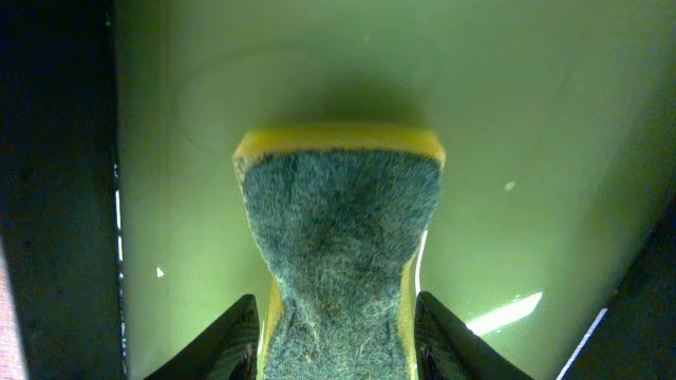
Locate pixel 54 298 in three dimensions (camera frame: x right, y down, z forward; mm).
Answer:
(-87, 33, 104)

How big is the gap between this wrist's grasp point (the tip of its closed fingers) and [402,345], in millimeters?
23

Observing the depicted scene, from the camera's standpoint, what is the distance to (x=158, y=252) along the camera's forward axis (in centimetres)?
12.4

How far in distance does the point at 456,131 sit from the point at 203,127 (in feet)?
0.251

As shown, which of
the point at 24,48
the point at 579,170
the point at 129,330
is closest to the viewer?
the point at 24,48

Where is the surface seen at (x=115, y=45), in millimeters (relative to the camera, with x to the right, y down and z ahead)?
(-64, -42, 98)

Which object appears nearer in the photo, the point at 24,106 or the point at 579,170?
the point at 24,106

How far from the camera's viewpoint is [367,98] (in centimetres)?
9.9

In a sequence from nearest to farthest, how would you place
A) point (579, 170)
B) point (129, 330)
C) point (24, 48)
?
point (24, 48) → point (579, 170) → point (129, 330)

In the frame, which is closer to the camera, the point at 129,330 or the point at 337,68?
the point at 337,68

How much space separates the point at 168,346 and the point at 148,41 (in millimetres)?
117

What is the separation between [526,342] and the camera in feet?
0.418

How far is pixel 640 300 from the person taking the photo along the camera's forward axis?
108mm

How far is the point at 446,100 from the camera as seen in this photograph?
98 millimetres

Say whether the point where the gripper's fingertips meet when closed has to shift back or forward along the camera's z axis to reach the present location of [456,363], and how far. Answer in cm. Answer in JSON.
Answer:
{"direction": "back", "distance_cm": 3.1}

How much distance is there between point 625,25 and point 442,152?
0.181 feet

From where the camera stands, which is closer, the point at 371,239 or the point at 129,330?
the point at 371,239

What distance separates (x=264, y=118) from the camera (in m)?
0.103

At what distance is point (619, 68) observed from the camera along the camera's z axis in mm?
91

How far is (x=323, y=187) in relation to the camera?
8.4cm

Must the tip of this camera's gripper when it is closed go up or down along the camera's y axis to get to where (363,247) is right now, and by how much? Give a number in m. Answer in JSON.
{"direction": "up", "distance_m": 0.019}

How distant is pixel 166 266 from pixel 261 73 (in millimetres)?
79

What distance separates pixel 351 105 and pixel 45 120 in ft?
0.264

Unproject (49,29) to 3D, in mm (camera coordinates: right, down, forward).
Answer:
(-70, -39, 82)

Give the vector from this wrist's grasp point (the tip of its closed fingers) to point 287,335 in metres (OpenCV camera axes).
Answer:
(-0.014, 0.008, 0.003)

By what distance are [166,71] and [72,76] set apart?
23mm

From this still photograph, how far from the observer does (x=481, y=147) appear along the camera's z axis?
10.2 centimetres
